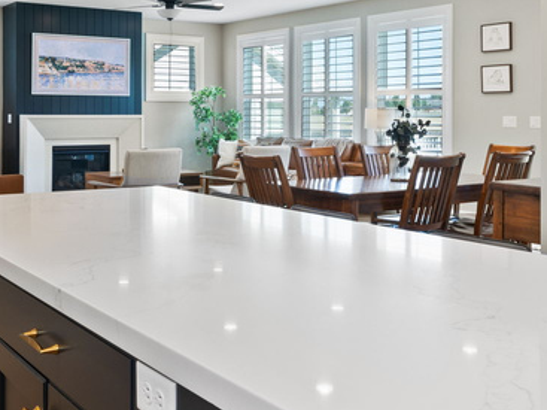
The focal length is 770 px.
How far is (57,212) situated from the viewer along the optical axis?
2.32 meters

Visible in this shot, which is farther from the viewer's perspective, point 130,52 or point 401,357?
point 130,52

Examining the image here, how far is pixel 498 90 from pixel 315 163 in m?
2.58

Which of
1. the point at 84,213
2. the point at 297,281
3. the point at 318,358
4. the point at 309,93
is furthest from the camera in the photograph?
the point at 309,93

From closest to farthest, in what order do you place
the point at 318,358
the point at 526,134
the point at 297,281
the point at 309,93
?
the point at 318,358, the point at 297,281, the point at 526,134, the point at 309,93

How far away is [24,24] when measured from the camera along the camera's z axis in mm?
9309

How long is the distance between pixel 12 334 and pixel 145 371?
2.08 feet

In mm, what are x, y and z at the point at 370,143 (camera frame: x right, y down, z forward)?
(1138, -748, 9127)

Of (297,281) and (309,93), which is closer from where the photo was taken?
(297,281)

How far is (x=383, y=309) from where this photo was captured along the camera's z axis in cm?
123

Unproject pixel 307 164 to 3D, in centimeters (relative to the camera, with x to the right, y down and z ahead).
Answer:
(26, -33, 603)

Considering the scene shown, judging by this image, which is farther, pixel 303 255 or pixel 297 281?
pixel 303 255

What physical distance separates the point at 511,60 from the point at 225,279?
671cm

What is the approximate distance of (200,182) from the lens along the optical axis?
29.4 ft

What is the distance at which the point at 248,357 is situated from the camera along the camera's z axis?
0.96 m

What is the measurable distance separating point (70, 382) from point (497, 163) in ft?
15.7

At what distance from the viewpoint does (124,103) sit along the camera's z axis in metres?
10.3

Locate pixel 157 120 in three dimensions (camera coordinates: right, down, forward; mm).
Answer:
(-1771, -1306, 11486)

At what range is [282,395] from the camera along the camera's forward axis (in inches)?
32.9

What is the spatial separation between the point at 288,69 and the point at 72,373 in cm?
946

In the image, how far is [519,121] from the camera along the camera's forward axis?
7.48 meters

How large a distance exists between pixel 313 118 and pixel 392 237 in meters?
8.36

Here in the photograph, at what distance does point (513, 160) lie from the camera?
5.61 meters
